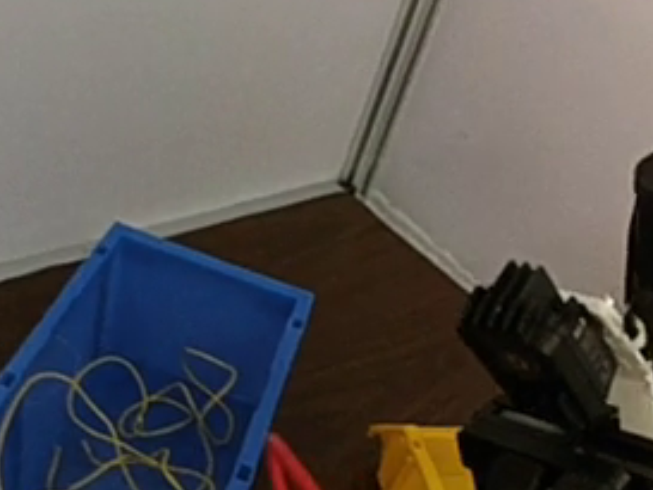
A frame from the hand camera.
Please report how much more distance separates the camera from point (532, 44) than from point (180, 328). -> Looks like 0.193 metres.
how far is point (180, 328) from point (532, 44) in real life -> I'd say 0.452 metres.
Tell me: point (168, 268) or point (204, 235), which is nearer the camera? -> Point (168, 268) is closer to the camera.
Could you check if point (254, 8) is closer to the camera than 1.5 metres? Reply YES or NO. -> YES.
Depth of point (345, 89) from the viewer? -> Maybe 0.869 metres.
